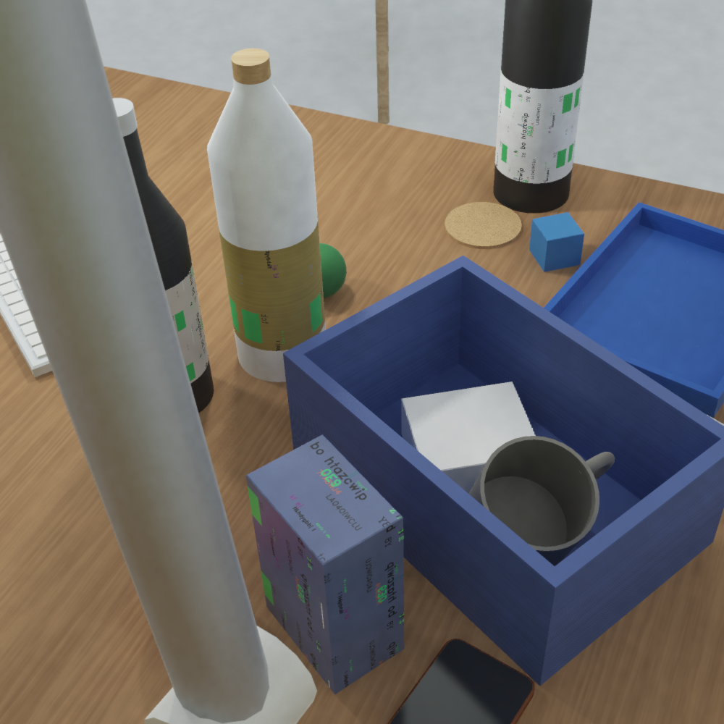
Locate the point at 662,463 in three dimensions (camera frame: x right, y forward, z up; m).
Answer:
(0.239, 0.836, -0.081)

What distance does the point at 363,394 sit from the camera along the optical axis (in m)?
0.936

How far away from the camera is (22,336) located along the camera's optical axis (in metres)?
1.044

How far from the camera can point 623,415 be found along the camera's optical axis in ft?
2.785

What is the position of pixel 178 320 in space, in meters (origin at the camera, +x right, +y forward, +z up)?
(-0.157, 0.898, 0.036)

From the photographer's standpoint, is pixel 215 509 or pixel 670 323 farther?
pixel 670 323

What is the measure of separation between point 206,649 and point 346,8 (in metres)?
2.823

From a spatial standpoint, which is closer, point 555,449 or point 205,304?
point 555,449

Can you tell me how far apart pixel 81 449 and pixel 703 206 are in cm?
73.4

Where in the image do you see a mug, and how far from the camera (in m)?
(542, 492), 0.839 m

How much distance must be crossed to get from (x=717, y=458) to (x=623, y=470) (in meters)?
0.131

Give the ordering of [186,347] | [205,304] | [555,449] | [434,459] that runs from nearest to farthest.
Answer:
[555,449] → [434,459] → [186,347] → [205,304]

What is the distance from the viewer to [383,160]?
4.234 ft

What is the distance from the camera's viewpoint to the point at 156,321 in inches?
15.92

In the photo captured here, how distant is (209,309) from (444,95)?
5.744ft

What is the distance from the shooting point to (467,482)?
2.845ft

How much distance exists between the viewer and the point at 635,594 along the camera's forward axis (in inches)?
31.17

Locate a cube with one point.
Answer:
(556, 242)

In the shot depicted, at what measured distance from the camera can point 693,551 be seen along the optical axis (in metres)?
0.830
